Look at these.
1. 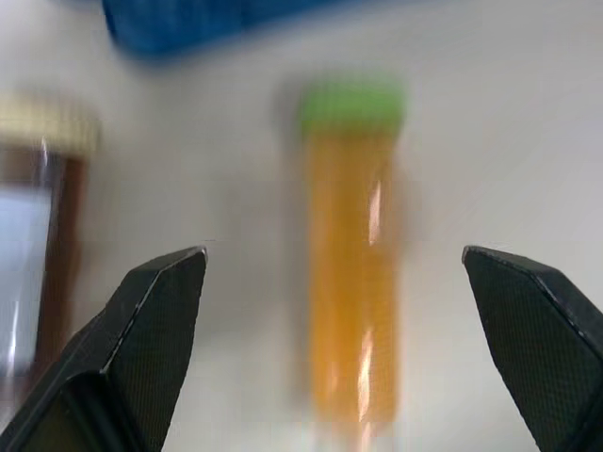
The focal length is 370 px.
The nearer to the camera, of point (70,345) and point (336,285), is point (70,345).
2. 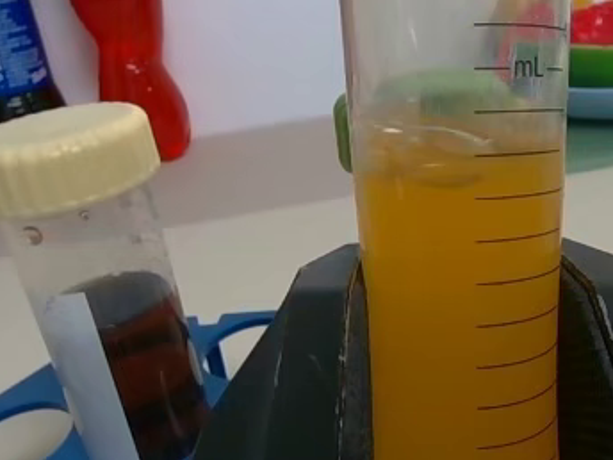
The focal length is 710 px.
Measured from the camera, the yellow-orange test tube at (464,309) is 0.080 m away.
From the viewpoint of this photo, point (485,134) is 0.076 m away.
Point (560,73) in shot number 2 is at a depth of 0.079 m.
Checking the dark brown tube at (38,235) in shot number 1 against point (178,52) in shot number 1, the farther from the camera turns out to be point (178,52) in shot number 1.
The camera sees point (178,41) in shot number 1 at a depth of 0.148 m.
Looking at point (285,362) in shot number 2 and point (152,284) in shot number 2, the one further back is point (152,284) in shot number 2.
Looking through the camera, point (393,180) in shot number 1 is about 0.134 m away.
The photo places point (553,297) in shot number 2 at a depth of 0.082 m.
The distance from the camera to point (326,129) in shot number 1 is 0.131 m.
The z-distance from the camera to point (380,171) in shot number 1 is 0.132 m.
